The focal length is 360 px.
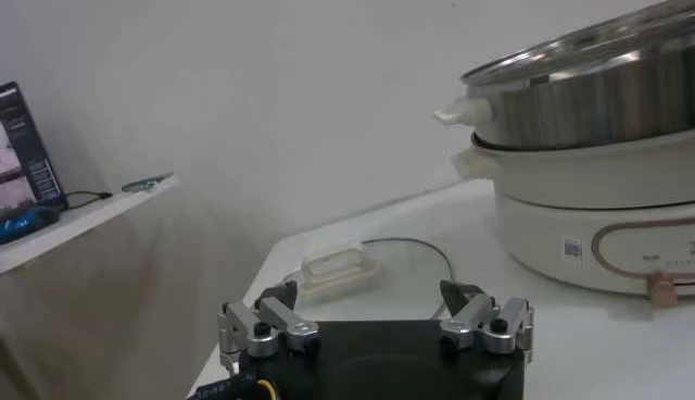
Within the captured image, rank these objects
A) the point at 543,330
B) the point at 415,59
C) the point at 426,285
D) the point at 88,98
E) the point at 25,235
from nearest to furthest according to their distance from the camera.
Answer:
1. the point at 543,330
2. the point at 426,285
3. the point at 25,235
4. the point at 415,59
5. the point at 88,98

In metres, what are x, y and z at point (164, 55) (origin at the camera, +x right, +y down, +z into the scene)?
(-0.364, -0.287, 0.690)

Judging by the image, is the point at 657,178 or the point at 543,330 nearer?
the point at 657,178

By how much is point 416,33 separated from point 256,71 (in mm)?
310

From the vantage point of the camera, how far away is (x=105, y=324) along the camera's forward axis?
89.4 cm

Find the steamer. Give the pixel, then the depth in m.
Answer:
(586, 87), 0.257 m

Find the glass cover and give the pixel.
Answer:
[402,261]

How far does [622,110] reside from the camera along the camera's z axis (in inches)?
9.85

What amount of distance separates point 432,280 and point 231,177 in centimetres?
49.8

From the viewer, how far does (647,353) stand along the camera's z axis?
262mm

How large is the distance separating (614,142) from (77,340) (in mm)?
1184

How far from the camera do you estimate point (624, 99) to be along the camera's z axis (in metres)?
0.25

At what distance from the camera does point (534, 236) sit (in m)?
0.35

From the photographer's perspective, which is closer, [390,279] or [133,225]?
[390,279]

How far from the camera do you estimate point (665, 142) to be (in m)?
0.24

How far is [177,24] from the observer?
0.67 metres

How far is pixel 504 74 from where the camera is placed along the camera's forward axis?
30.2 centimetres

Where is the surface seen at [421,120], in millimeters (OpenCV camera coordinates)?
(139, -163, 699)

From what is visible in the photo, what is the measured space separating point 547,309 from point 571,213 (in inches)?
3.70
